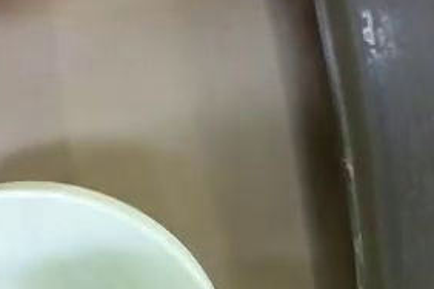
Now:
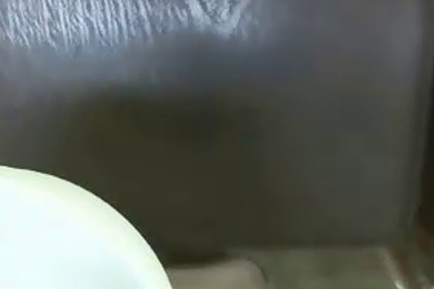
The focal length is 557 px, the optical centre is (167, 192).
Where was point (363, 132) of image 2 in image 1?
out of view
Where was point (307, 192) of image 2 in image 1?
out of view
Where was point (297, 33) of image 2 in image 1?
out of view
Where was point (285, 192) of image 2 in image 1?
out of view
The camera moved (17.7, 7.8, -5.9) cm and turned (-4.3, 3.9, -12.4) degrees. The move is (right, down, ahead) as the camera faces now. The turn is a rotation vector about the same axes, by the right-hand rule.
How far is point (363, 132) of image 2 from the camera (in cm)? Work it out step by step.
Match in image 1: out of view, so can't triangulate
Depth ~ 26.6 cm
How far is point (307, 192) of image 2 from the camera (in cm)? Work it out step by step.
Match in image 1: out of view, so can't triangulate
Depth ~ 27.7 cm
